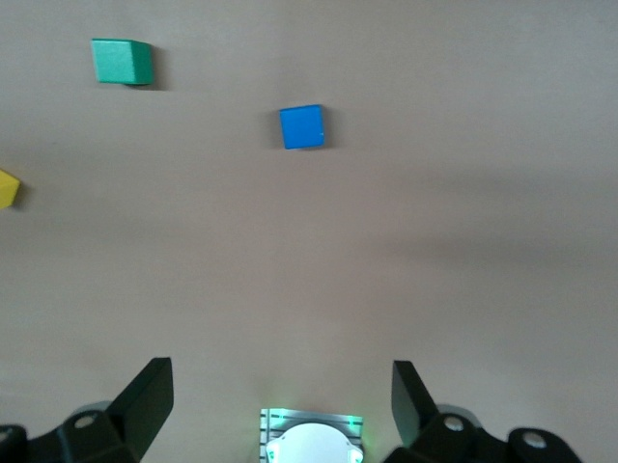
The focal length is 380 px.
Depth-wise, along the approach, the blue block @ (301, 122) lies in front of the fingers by 323 millimetres.
